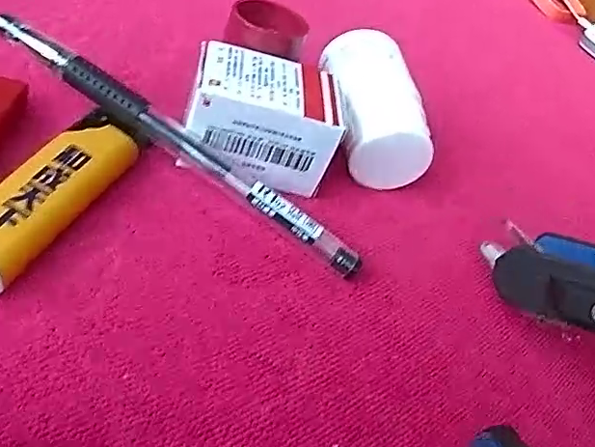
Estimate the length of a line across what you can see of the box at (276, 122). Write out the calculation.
Actual span ≈ 4.9 cm
Edge pixels: (190, 100), (341, 140)
Span in the image = √((341 - 190)² + (140 - 100)²) = 156 px
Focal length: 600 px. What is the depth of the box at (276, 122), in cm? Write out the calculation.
Distance from the camera = focal length · actual span / span in the image = 600 · 4.9 / 156 = 18.8 cm
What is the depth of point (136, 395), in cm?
14.3
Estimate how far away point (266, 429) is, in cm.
14.6
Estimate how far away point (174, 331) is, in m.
0.157
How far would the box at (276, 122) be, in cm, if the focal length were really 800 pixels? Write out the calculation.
Distance from the camera = focal length · actual span / span in the image = 800 · 4.9 / 156 = 25.1 cm
